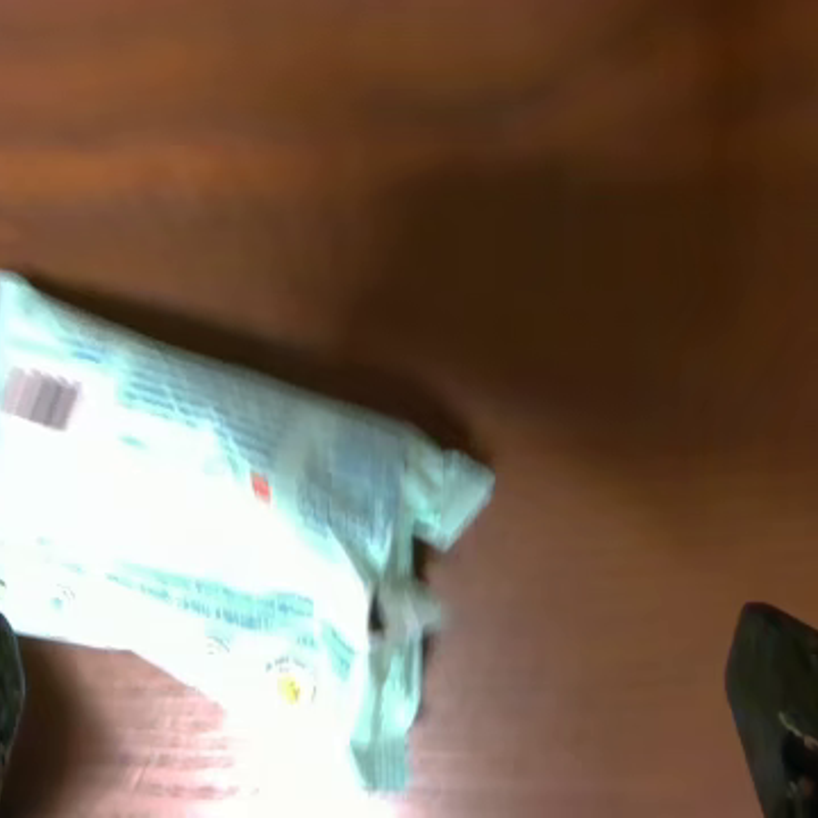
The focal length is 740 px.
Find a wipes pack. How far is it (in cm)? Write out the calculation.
Location: (182, 510)
Edges: (143, 657), (252, 373)
Size in the image = √((252 − 143)² + (657 − 373)²) = 304 px
Actual size ≈ 6.8 cm
Depth = focal length × actual size ÷ size in the image = 740 × 6.8 ÷ 304 = 16.6 cm
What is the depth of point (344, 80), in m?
0.180
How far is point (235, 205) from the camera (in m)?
0.183
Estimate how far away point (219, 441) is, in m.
0.163
